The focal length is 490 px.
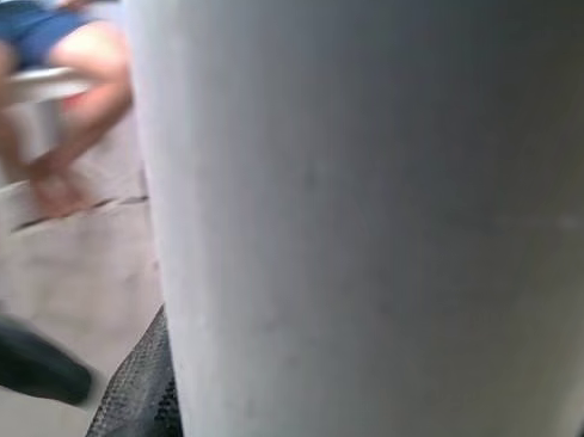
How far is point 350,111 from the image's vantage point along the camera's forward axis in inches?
1.67

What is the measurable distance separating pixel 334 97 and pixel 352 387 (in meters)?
0.032

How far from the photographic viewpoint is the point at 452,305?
5.0 cm

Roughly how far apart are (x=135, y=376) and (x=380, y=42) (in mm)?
50

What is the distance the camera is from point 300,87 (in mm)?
42

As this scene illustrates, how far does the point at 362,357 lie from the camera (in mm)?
52

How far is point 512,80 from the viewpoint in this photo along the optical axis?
0.136ft

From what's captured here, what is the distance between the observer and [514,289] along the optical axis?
4.9 centimetres

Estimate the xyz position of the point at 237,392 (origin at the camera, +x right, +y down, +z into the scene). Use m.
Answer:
(-0.007, 0.021, 0.057)

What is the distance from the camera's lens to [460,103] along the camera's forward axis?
1.65 inches

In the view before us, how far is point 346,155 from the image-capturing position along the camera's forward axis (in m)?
0.044

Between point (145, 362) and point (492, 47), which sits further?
point (145, 362)

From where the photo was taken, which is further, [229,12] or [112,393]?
[112,393]

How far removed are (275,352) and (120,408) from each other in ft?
0.074

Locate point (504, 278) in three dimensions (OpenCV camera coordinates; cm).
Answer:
(2.1, 0.6, 4.9)
